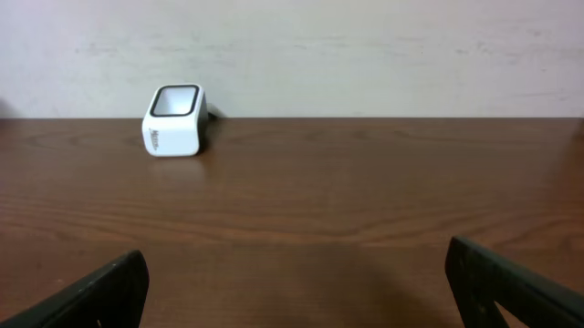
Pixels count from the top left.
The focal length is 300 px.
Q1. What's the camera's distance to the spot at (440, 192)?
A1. It's 0.395 m away.

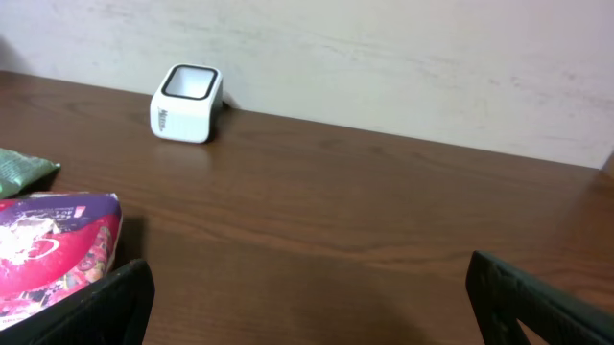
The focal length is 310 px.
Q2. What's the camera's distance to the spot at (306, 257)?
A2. It's 0.318 m away.

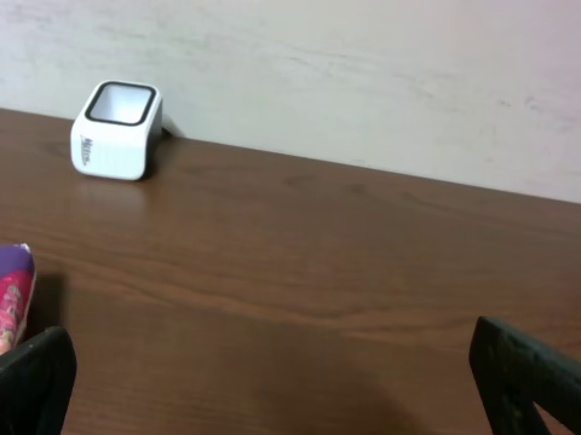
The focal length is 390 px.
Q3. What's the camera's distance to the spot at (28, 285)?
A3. It's 0.248 m away.

